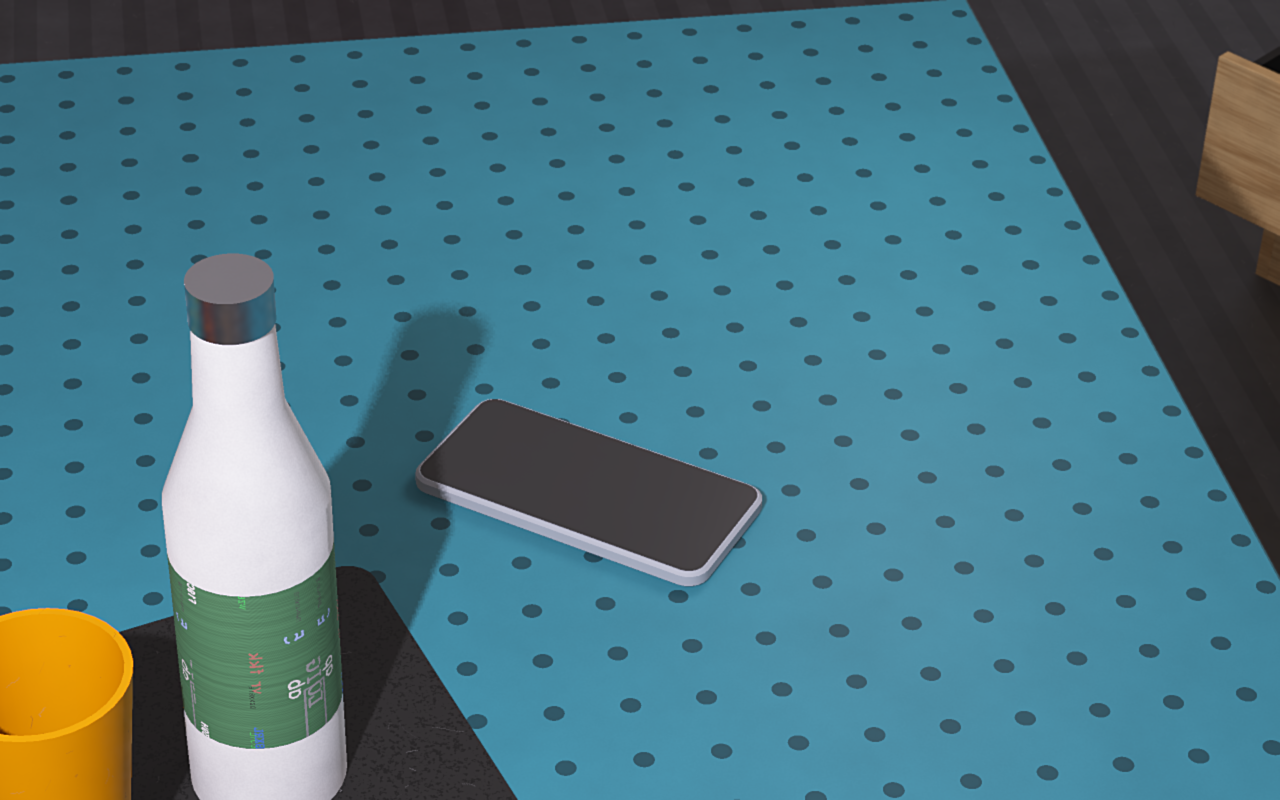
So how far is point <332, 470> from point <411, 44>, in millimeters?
373 mm
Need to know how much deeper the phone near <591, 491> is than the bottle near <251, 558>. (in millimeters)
231 mm
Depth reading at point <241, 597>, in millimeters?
983 mm
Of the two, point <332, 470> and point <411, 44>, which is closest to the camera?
point <332, 470>
